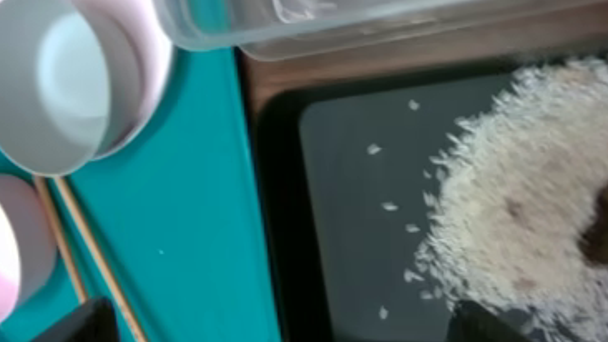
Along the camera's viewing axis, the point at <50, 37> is 14.9 inches out.
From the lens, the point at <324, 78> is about 12.3 inches away.
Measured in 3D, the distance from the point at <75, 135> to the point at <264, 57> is 6.3 inches.
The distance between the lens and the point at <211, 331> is 15.0 inches.
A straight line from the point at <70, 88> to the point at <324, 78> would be 7.7 inches long.
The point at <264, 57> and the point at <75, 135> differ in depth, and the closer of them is the point at <264, 57>.
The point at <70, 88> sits 15.0 inches from the camera.
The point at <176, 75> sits 13.8 inches from the camera.
